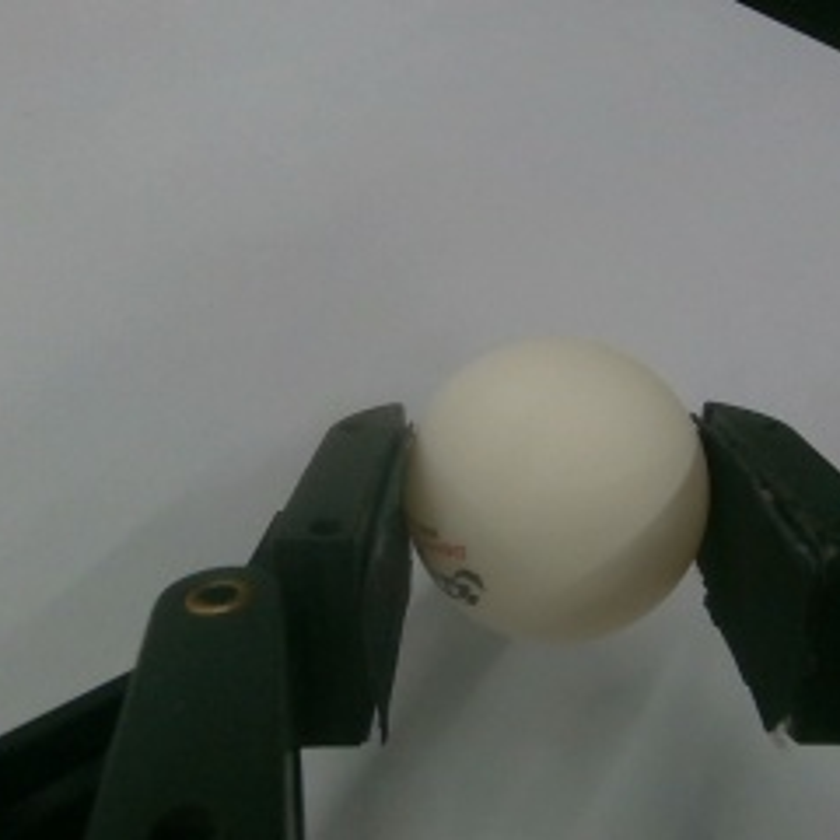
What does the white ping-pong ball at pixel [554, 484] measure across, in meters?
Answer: About 0.033 meters, judging by the image.
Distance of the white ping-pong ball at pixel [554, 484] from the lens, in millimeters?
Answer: Roughly 72 millimeters.
